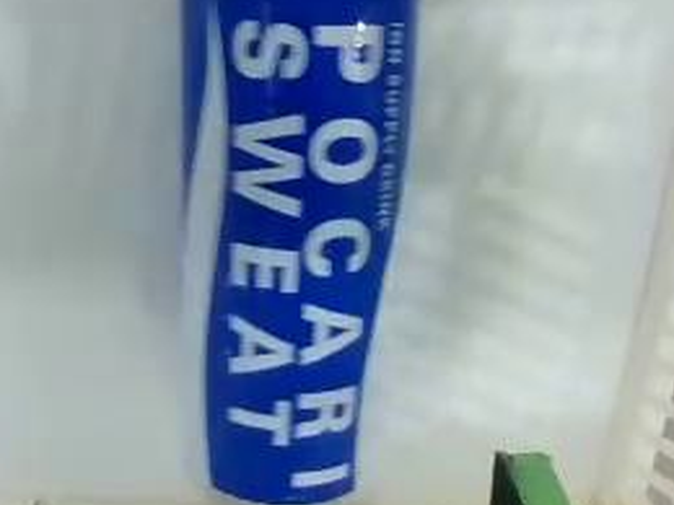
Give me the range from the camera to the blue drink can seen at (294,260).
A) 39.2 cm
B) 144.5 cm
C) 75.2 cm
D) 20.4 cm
D

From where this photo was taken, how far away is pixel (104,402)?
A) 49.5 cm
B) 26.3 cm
B

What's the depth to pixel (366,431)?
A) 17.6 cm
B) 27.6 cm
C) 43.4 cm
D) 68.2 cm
B

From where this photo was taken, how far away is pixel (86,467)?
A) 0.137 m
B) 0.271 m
B

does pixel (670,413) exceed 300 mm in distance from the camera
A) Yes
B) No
B

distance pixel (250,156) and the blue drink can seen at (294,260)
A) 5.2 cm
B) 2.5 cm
B

